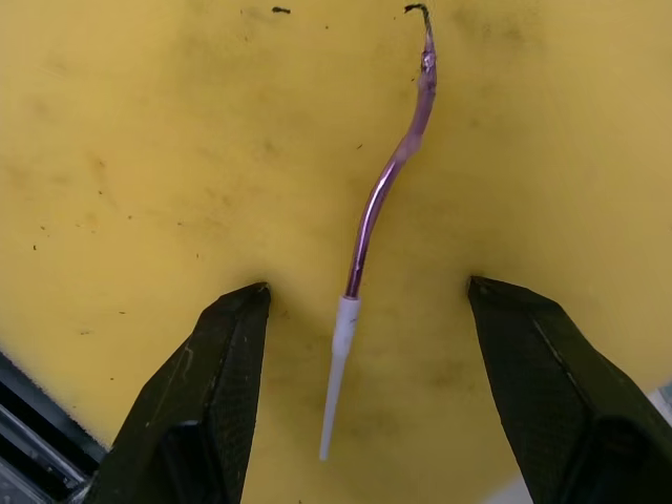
**Question:** Check if the point at (498,34) is closer to camera than the point at (338,423). Write 1 for yes and 0 for no.
**Answer:** 1

**Question:** how far apart the point at (434,231) and the point at (205,173)
(Unit: cm)
**Answer:** approx 5.5 cm

**Question:** Determine whether the point at (292,37) is located at a distance greater than 6 cm from the camera. Write 1 for yes and 0 for no.
**Answer:** 1

**Question:** Distance, the point at (578,126) to the point at (503,328) (cm)?
**Answer:** Roughly 5.0 cm.

